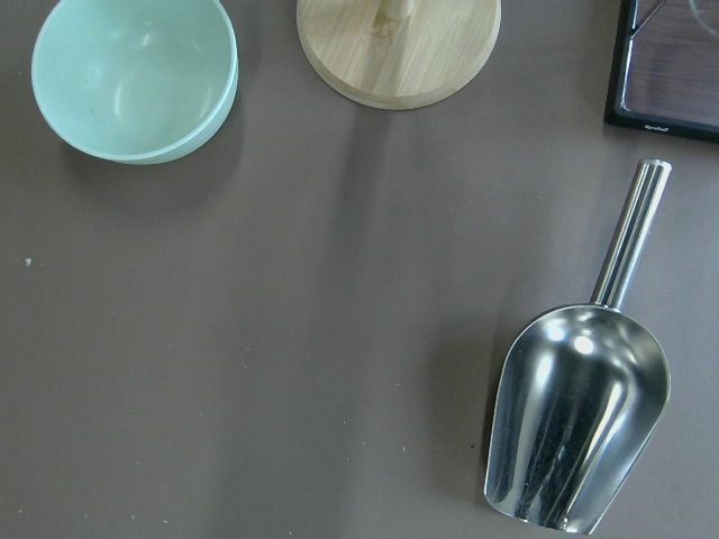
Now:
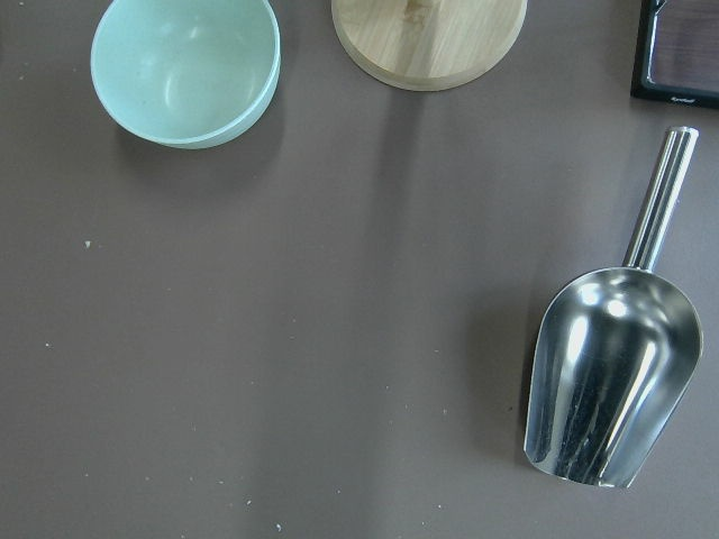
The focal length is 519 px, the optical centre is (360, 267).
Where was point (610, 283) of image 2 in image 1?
[577, 319]
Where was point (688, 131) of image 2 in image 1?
[660, 165]
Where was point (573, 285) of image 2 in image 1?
[539, 322]
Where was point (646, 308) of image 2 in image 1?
[614, 346]
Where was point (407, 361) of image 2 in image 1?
[366, 394]
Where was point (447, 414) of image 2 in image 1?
[407, 452]
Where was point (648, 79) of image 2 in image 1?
[622, 105]
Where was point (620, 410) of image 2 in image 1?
[585, 451]
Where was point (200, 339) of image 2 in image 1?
[147, 367]
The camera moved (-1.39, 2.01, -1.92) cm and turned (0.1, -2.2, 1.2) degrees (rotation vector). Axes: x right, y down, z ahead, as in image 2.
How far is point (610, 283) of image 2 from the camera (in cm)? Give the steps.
Match in image 1: (577, 319)
Lens distortion: small
Corrected for the turn = (577, 319) rotated by (-0.1, 2.2, -1.2) degrees = (602, 316)
Parallax in y = 316 − 283 = 33 px
Pixels from centre = 316 − 267 = 49 px
Depth = (focal length × move down − pixels from centre × move ahead) / parallax = (519 × 2.01 − 49 × (-1.92)) / 33 = (1043.19 − (-94.08)) / 33 = 1137.27 / 33 = 34.5 cm
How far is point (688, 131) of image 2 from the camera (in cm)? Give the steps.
Match in image 1: (660, 165)
Lens distortion: small
Corrected for the turn = (660, 165) rotated by (-0.1, 2.2, -1.2) degrees = (685, 157)
Parallax in y = 157 − 131 = 26 px
Pixels from centre = 157 − 267 = -110 px
Depth = (focal length × move down − pixels from centre × move ahead) / parallax = (519 × 2.01 − (-110) × (-1.92)) / 26 = (1043.19 − 211.2) / 26 = 831.99 / 26 = 32.0 cm
